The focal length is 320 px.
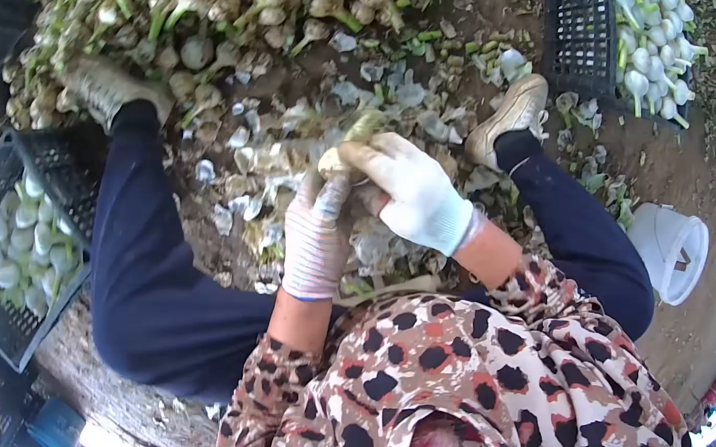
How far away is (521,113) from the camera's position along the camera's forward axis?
517 mm

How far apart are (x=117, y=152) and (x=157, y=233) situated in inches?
6.14

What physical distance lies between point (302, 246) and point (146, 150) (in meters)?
0.320

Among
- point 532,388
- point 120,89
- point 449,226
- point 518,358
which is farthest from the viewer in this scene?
point 120,89

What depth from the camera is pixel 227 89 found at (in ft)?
1.720

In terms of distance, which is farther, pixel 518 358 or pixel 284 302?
pixel 284 302

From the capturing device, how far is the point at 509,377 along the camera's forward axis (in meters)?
0.215

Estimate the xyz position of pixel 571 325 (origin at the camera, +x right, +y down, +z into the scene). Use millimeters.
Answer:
(200, 90, 233)

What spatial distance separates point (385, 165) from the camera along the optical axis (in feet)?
0.971

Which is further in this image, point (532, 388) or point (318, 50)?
point (318, 50)

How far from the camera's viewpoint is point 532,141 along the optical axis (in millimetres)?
509

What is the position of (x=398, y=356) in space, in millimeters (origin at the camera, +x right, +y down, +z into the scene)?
(35, 113, 255)

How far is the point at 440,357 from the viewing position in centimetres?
23.9

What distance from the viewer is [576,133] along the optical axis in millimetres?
623

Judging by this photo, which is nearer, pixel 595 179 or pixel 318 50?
pixel 318 50

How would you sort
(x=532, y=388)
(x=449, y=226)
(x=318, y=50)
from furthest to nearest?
(x=318, y=50), (x=449, y=226), (x=532, y=388)

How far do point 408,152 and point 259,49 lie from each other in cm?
35.0

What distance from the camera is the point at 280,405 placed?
30.6cm

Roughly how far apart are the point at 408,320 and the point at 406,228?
9.2cm

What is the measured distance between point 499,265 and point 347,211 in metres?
0.185

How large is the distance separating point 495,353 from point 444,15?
1.966 feet

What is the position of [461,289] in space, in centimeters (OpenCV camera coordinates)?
(25.0, 15.8, 72.8)

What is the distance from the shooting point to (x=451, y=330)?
0.840 feet
